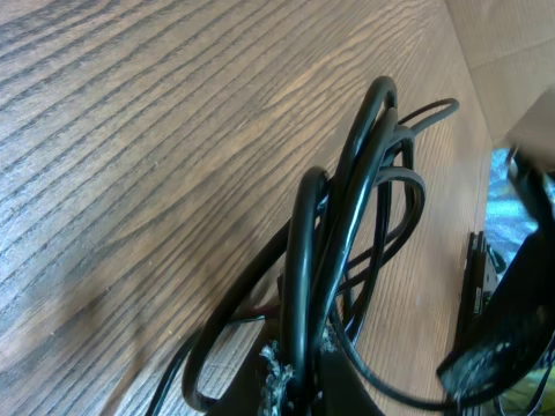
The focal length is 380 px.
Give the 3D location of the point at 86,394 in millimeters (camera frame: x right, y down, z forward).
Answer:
(-72, 71, 146)

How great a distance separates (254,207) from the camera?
0.231m

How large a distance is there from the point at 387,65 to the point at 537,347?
0.366 meters

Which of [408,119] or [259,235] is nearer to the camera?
[259,235]

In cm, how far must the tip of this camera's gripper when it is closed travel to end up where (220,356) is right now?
11.3

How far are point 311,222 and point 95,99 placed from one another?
0.448 feet

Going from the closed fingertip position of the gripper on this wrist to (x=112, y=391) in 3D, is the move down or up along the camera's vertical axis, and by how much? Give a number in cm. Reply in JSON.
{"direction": "down", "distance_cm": 3.9}

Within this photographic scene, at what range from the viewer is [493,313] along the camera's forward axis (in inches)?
6.02

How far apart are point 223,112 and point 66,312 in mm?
133

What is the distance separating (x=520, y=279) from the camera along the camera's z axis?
0.499 feet

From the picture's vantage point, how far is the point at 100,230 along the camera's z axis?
0.161m

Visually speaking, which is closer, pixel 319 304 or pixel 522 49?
pixel 319 304

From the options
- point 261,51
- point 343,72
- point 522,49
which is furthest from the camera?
point 522,49

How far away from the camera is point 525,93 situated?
0.774 metres

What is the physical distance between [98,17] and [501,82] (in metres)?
0.854

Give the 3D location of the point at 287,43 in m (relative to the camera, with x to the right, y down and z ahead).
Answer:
(0.008, -0.126, 0.287)

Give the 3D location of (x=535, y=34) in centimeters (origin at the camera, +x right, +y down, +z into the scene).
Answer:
(51.4, -34.6, 70.2)

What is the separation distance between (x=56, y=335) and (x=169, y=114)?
0.112 metres

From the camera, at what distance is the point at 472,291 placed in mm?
490

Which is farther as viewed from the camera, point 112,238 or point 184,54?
point 184,54

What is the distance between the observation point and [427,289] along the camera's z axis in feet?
1.346

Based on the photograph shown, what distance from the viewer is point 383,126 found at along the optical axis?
0.296 feet

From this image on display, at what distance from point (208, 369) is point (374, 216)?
211mm

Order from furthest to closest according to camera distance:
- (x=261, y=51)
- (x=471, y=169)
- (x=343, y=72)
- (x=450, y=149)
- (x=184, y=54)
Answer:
(x=471, y=169)
(x=450, y=149)
(x=343, y=72)
(x=261, y=51)
(x=184, y=54)

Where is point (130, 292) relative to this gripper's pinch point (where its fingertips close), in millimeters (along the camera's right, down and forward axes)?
(-69, 2, 70)

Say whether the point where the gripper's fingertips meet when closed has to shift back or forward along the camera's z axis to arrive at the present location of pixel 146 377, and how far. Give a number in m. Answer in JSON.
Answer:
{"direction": "forward", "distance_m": 0.069}

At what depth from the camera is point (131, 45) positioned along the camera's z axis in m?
0.187
